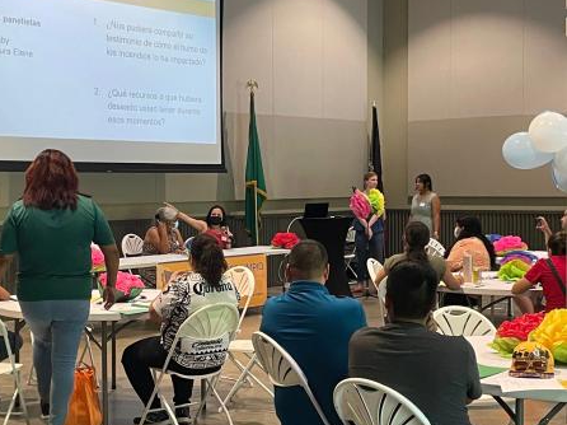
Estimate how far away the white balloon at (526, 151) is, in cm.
686.3
